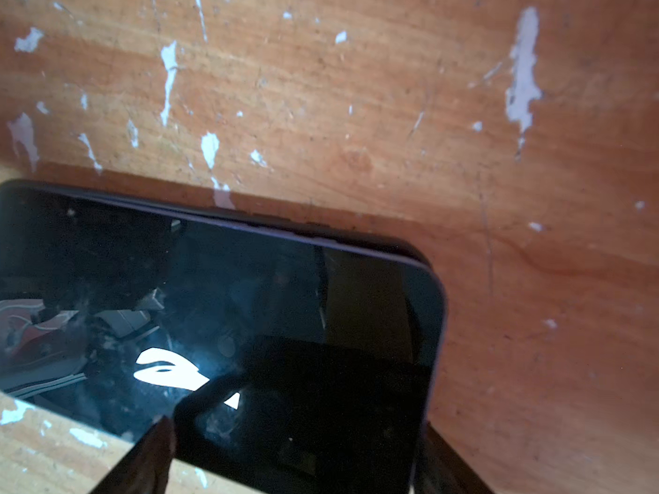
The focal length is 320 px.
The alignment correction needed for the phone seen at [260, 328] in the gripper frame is 0.3 in left and 1.0 in up.
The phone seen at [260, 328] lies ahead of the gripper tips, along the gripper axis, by 0.6 in.
